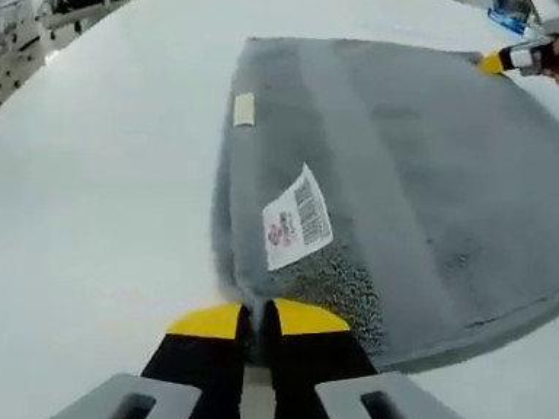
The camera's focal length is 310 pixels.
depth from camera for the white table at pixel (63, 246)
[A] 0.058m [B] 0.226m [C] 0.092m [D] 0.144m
D
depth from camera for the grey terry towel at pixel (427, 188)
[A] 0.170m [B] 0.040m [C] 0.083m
A
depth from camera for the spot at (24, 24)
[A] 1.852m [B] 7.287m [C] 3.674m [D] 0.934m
A
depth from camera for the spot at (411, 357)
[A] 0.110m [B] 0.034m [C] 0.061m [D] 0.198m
A
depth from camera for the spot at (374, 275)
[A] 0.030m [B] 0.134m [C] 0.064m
B
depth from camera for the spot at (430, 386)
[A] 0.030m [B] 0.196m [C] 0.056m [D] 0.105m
D
